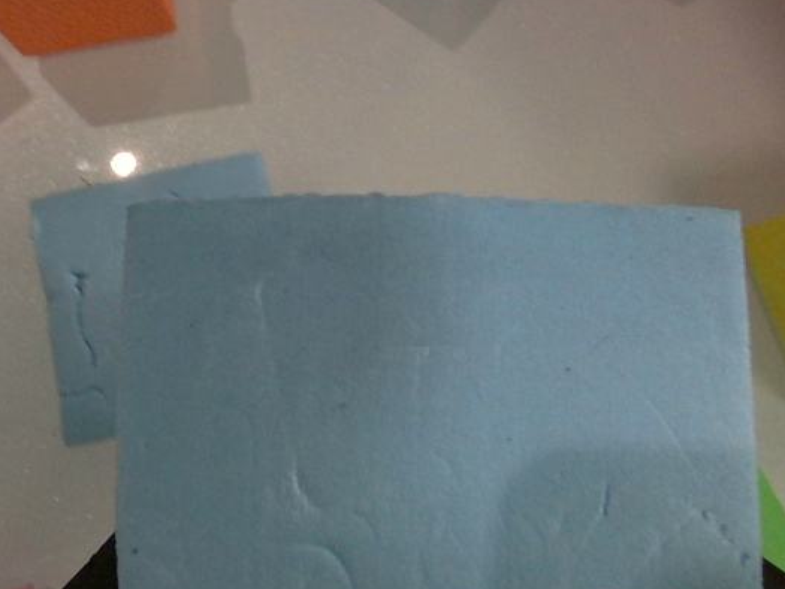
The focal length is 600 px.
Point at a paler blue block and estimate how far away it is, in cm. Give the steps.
Location: (429, 396)
Edge pixels: (118, 399), (751, 399)
Size in pixels = 751 - 118 = 633 px
Real size ~ 6.2 cm
Distance = focal length * real size / size in pixels = 600 * 6.2 / 633 = 5.9 cm
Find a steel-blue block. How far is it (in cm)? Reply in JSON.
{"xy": [78, 292], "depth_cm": 14.3}
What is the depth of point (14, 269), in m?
0.21
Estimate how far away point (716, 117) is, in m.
0.21
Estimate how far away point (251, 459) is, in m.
0.06
